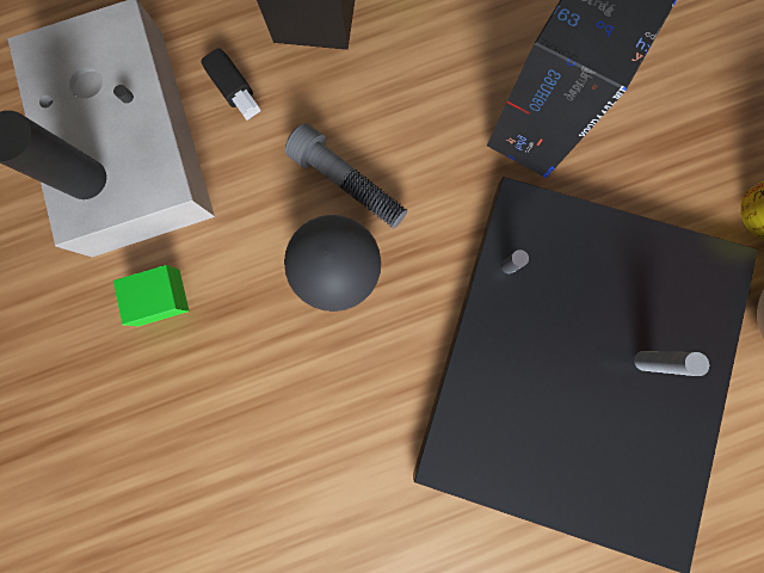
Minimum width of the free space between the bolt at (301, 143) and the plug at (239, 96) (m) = 0.04
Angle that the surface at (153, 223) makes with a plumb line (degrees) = 0
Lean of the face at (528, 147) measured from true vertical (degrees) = 0
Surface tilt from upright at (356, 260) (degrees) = 55
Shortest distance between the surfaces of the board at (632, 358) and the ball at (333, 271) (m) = 0.06
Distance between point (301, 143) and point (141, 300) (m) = 0.14
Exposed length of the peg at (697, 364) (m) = 0.05
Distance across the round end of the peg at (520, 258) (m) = 0.01
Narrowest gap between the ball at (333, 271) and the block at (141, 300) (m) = 0.07
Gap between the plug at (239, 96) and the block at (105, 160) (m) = 0.02
